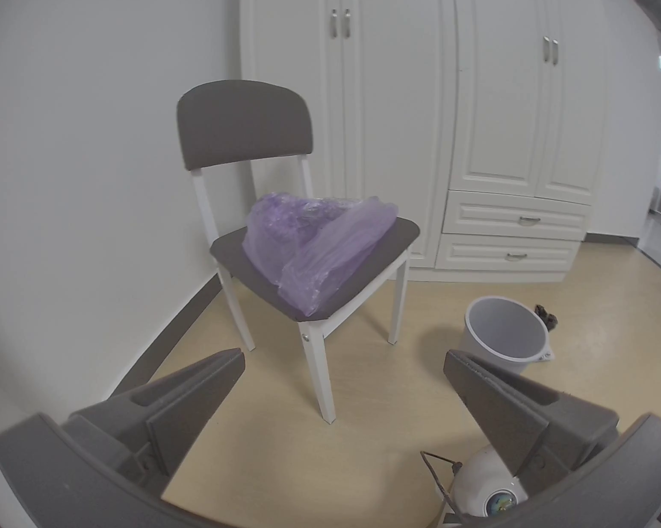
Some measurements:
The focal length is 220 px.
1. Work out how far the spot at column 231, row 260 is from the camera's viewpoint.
Roughly 16 inches.
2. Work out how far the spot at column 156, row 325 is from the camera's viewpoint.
Roughly 27 inches.
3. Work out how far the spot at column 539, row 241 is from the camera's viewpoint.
Roughly 30 inches.
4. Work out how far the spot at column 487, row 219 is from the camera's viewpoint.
Roughly 30 inches.
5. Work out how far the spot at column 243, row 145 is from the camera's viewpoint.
Roughly 19 inches.
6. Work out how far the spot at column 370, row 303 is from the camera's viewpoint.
Roughly 36 inches.
